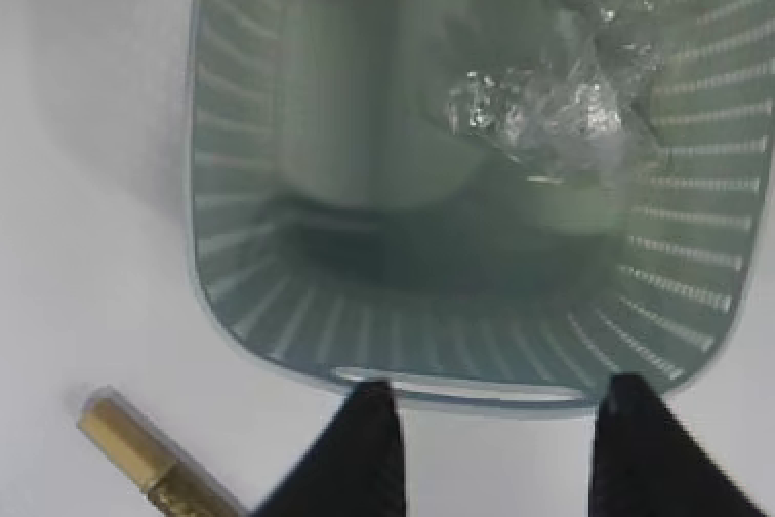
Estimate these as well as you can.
| fingertip-to-gold glitter glue pen at (179, 489) distance | 24.3 cm |
